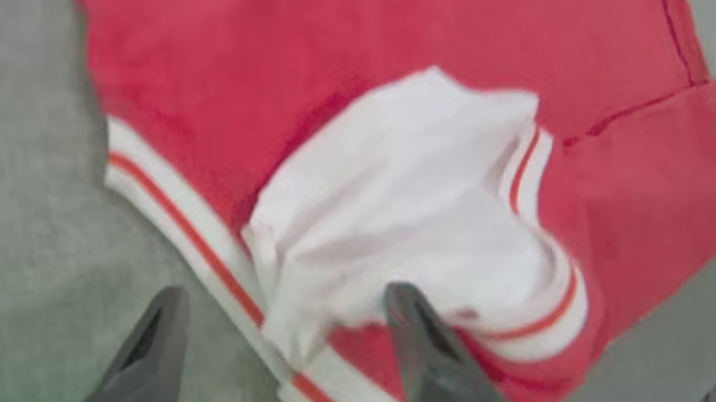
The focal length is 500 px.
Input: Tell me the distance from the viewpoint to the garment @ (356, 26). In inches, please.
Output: 7 in
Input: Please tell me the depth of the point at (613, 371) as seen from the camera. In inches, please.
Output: 9 in
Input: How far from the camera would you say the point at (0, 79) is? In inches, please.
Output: 5 in
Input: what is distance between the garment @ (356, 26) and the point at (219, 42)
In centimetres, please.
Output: 6 cm
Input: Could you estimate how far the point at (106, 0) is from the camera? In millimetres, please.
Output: 139 mm
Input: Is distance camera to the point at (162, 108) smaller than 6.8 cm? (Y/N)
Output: N
